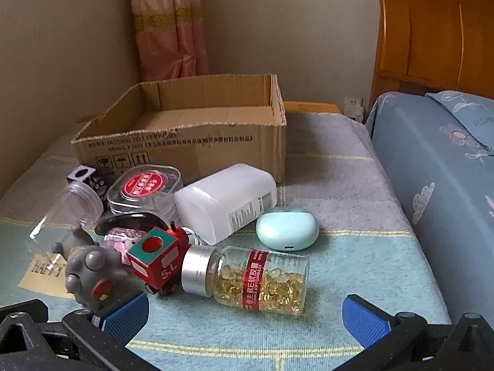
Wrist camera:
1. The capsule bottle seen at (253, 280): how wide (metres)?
0.044 m
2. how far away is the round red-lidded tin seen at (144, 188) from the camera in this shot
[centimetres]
29.5 cm
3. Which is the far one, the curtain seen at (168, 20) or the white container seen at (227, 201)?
The curtain
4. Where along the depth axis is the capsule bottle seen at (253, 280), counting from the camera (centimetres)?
20.9 cm
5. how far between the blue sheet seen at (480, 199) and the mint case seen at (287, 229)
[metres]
0.538 m
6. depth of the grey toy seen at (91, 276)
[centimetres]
22.0 cm
